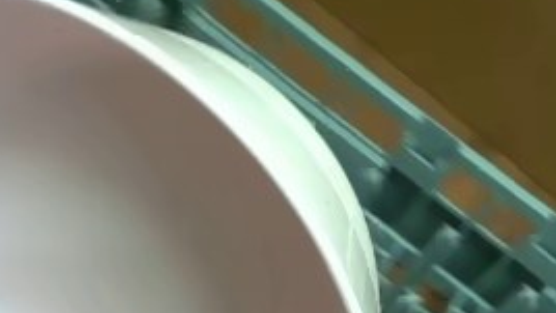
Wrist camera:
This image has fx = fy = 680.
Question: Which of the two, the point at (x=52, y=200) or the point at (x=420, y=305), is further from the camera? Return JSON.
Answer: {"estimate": "point at (x=420, y=305)"}

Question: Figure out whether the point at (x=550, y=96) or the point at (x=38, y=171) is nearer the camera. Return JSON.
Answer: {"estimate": "point at (x=38, y=171)"}

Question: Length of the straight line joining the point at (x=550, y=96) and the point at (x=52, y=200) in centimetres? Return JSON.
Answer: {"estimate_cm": 44.0}

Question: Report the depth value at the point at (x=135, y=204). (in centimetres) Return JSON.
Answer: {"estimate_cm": 14.1}

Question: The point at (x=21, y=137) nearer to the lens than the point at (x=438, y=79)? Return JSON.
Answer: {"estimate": true}

